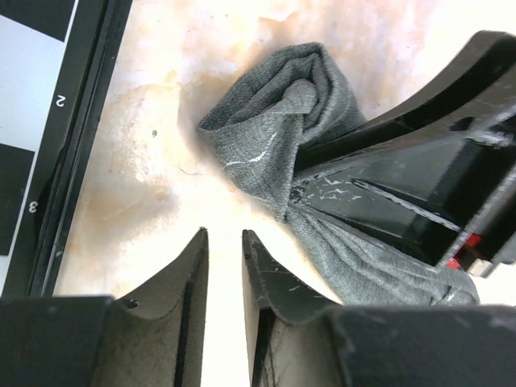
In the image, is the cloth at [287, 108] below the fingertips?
no
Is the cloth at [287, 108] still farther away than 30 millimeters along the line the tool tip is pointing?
yes
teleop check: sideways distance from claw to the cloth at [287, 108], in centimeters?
2.6 centimeters right
